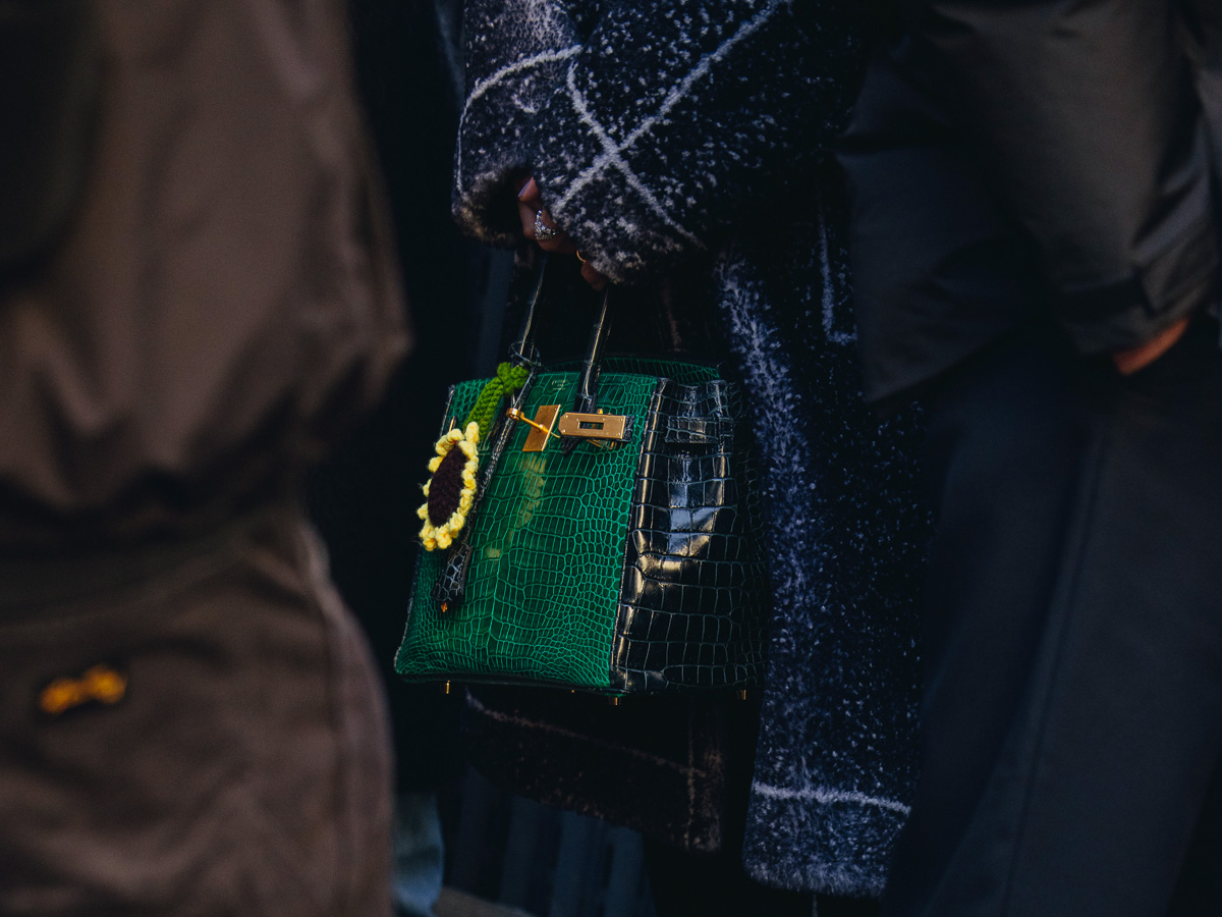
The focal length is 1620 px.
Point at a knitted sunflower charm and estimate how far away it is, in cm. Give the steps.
Pixel: (462, 464)
Edges: (426, 549), (506, 363)
Apparent size = sqrt((506 - 426)^2 + (549 - 363)^2) = 202 px
True size ≈ 13.4 cm
Depth = focal length * true size / apparent size = 1620 * 13.4 / 202 = 107.5 cm
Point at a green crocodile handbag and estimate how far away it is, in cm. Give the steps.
Pixel: (589, 531)
Edges: (395, 666), (743, 424)
Apparent size = sqrt((743 - 395)^2 + (666 - 424)^2) = 424 px
True size ≈ 27.0 cm
Depth = focal length * true size / apparent size = 1620 * 27.0 / 424 = 103.2 cm
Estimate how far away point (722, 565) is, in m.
1.023
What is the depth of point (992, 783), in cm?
83.8
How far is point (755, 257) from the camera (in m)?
1.035
